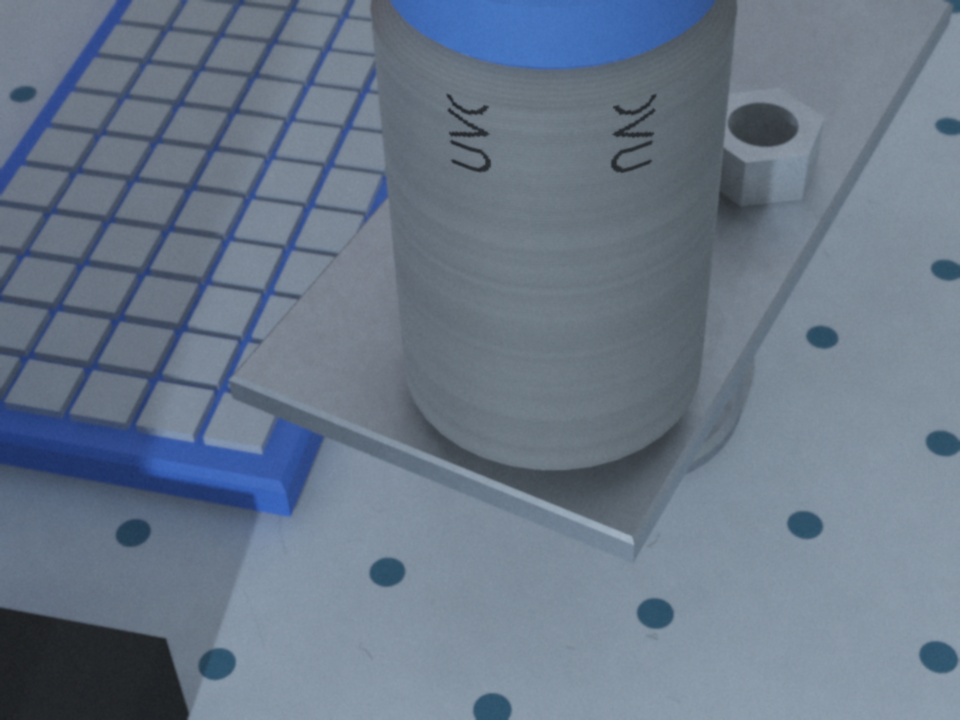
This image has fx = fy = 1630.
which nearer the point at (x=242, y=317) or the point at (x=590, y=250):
the point at (x=590, y=250)
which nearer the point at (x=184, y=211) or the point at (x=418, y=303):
the point at (x=418, y=303)
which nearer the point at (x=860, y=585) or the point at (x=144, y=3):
the point at (x=860, y=585)
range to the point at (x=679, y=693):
389 millimeters
